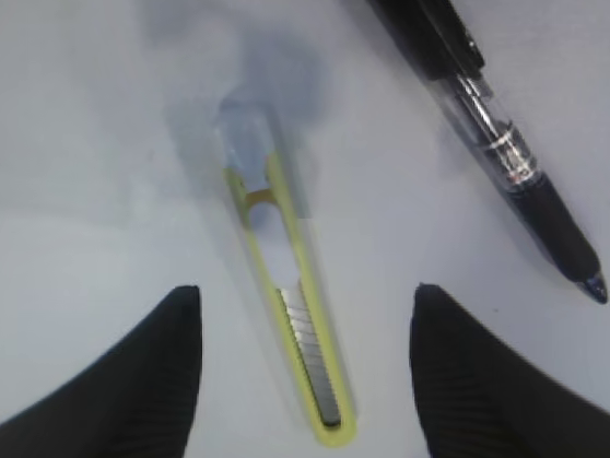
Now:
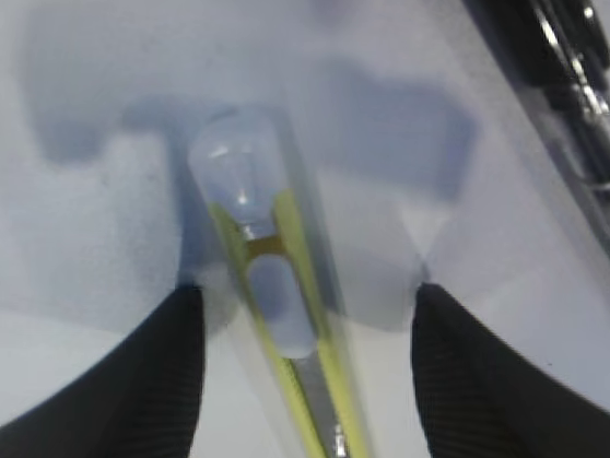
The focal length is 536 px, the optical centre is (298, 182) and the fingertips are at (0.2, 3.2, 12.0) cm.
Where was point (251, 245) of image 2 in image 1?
[252, 196]
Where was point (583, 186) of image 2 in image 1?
[478, 149]
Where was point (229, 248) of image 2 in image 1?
[234, 200]
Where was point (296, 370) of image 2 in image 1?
[284, 298]
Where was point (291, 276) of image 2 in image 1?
[280, 219]
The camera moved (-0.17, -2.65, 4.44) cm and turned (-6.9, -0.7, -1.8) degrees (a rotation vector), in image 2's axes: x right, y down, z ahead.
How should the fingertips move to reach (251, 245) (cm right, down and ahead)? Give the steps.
In image 1: (252, 196)
Lens distortion: small
With the camera's turn undone = (252, 196) rotated by (6.9, 0.7, 1.8) degrees = (259, 130)
Shift in y = 130 − 245 = -115 px
Pixels from centre = 130 − 182 = -52 px
Depth = (focal length × move down − pixels from centre × move ahead) / shift = (536 × (-2.65) − (-52) × 4.44) / (-115) = (-1420.4 − (-230.88)) / (-115) = -1189.52 / (-115) = 10.3 cm
Right of the camera = (x − centre x) × depth / focal length = (251 − 298) × 10.3 / 536 = -0.9 cm
Down from the camera = (y − centre y) × depth / focal length = (245 − 182) × 10.3 / 536 = 1.2 cm
Offset = (right, down, depth) − fingertips = (-0.9, 1.2, 10.3) − (0.2, 3.2, 12.0) = (-1.1, -2.0, -1.7) cm
Between the fingers? no
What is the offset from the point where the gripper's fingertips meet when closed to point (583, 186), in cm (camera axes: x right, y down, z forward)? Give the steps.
In image 1: (478, 149)
Lens distortion: small
With the camera's turn undone = (478, 149) rotated by (6.9, 0.7, 1.8) degrees = (490, 89)
Shift in y = 89 − 186 = -97 px
Pixels from centre = 89 − 182 = -93 px
Depth = (focal length × move down − pixels from centre × move ahead) / shift = (536 × (-2.65) − (-93) × 4.44) / (-97) = (-1420.4 − (-412.92)) / (-97) = -1007.48 / (-97) = 10.4 cm
Right of the camera = (x − centre x) × depth / focal length = (583 − 298) × 10.4 / 536 = 5.5 cm
Down from the camera = (y − centre y) × depth / focal length = (186 − 182) × 10.4 / 536 = 0.1 cm
Offset = (right, down, depth) − fingertips = (5.5, 0.1, 10.4) − (0.2, 3.2, 12.0) = (5.3, -3.1, -1.6) cm
Between the fingers? no
